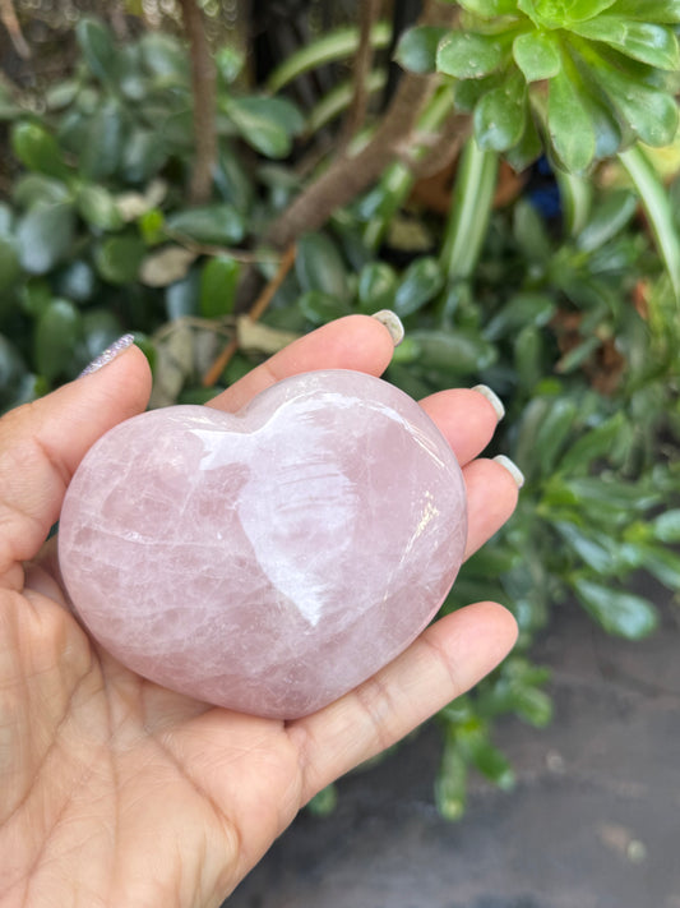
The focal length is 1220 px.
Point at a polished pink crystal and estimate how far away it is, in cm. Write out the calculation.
Position in the image: (266, 539)
Endpoints: (66, 585), (465, 497)
Span in the image = √((465 − 66)² + (585 − 497)²) = 409 px
Actual span ≈ 7.8 cm
Distance from the camera = focal length × actual span / span in the image = 1220 × 7.8 / 409 = 23.3 cm
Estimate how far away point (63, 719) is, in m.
0.241
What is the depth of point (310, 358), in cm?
26.2
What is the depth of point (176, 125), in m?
0.314
